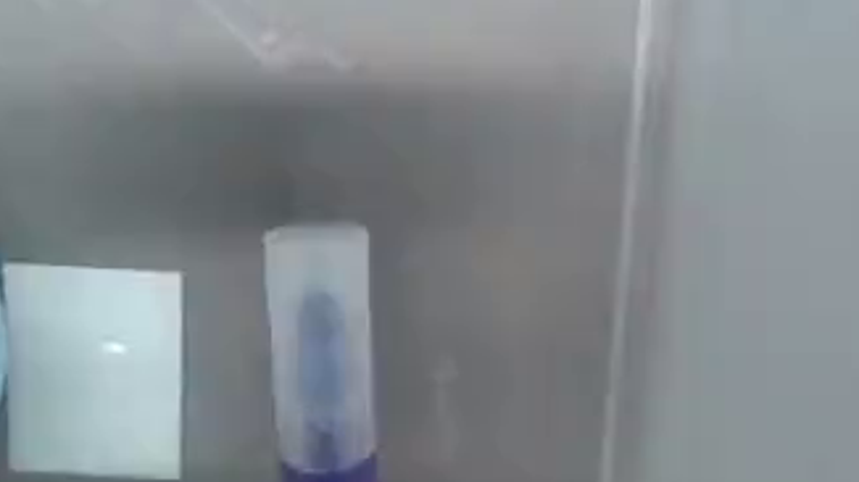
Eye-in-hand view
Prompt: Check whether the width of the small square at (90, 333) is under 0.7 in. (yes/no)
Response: No.

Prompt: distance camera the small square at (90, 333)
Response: Roughly 20.7 cm.

